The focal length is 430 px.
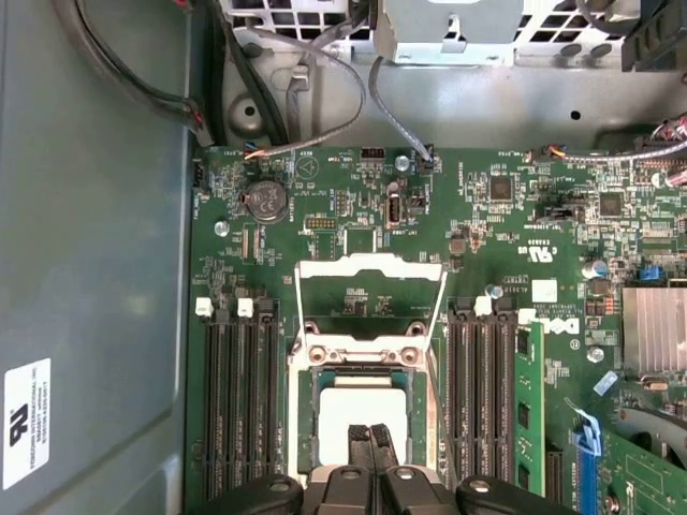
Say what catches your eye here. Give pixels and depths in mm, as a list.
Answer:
- cover [371,265]: 168 mm

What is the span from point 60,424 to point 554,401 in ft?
0.706

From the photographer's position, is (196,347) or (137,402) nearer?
(137,402)

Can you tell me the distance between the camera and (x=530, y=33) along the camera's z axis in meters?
0.224

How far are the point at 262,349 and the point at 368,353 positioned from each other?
0.179ft

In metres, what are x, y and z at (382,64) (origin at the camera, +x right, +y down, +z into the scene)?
(0.022, -0.114, 0.243)

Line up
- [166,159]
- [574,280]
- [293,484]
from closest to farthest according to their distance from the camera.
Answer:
1. [293,484]
2. [166,159]
3. [574,280]

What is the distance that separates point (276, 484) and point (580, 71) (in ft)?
0.861

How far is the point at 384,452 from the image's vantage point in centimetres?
13.1

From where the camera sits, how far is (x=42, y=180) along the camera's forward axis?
0.387ft

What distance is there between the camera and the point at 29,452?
11.3cm

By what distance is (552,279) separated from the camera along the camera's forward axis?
0.220m

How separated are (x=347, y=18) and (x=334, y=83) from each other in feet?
0.119

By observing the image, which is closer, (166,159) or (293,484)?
(293,484)

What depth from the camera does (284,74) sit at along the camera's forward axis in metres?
0.246

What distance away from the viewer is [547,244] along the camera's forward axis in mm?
221

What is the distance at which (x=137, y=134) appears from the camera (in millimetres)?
172

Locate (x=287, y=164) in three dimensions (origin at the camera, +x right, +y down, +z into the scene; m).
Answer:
(-0.030, -0.052, 0.225)
